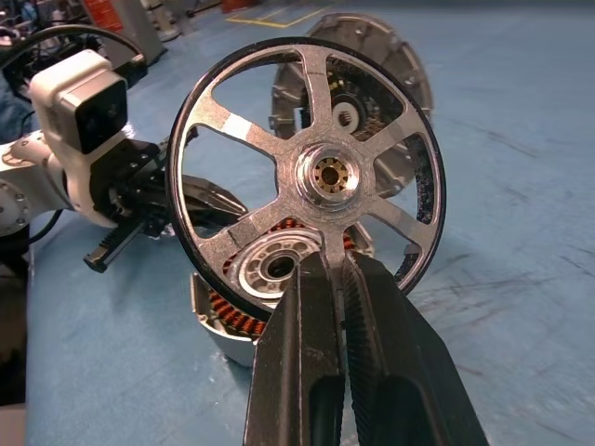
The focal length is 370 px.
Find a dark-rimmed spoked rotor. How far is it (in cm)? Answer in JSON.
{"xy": [327, 209], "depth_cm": 10.2}
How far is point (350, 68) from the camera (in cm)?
11.0
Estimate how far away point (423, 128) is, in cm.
11.1
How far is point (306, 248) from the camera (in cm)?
10.1
